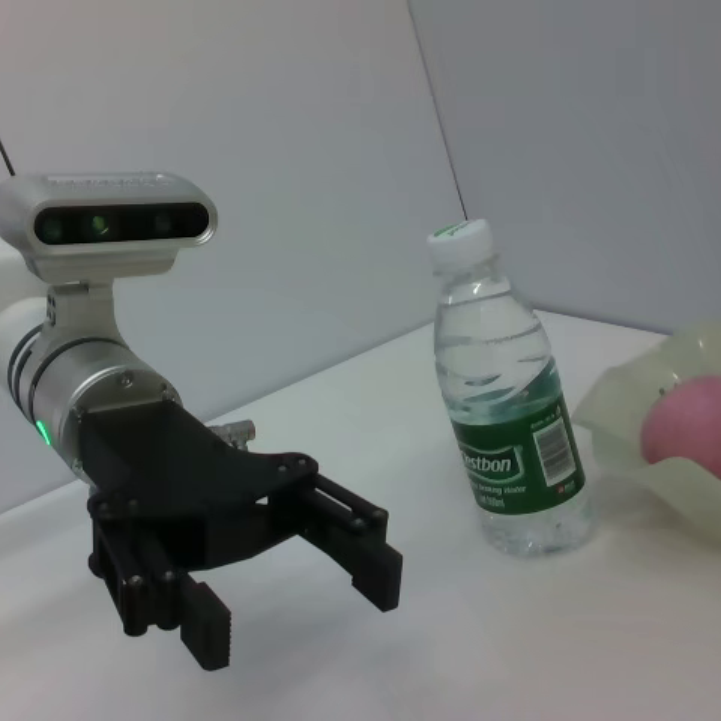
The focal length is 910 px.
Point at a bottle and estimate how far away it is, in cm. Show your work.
Pixel: (499, 383)
Endpoints: (455, 226), (548, 552)
Size in the image = √((548 - 455)² + (552 - 226)²) = 339 px
True size ≈ 18.0 cm
Depth = focal length · true size / size in the image = 910 · 18.0 / 339 = 48.3 cm
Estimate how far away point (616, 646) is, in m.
0.406
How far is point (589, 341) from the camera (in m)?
0.760
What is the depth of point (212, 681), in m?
0.481
